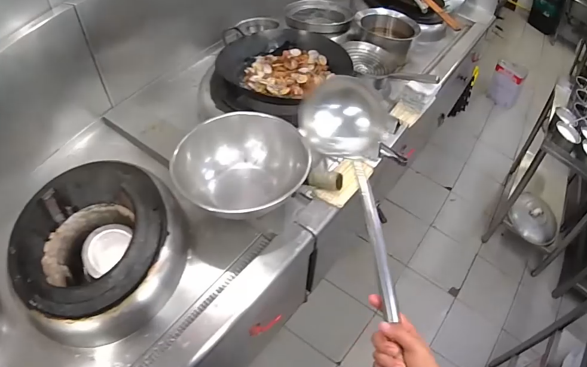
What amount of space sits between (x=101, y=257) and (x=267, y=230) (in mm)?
469

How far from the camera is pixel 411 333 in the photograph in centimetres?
47.3

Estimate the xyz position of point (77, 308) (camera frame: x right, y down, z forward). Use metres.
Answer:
(-0.508, 0.285, 0.722)

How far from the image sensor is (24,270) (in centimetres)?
73.3

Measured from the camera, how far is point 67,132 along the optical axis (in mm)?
1217

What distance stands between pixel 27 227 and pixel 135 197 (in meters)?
0.339

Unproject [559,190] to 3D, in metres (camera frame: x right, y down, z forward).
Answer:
(1.757, -0.017, 1.971)

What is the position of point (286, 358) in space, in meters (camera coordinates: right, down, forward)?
(-0.021, 0.703, 1.373)

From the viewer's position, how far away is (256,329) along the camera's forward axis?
0.967 meters

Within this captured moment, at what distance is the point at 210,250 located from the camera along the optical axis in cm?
96.7

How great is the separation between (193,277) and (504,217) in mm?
1643

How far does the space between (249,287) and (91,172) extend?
59.8 centimetres

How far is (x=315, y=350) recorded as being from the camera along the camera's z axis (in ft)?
4.750

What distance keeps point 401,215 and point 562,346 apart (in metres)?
1.092

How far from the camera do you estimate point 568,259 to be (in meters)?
1.726

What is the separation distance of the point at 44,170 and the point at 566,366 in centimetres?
205.5

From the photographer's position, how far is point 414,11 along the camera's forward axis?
1.823 metres

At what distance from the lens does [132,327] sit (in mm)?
825
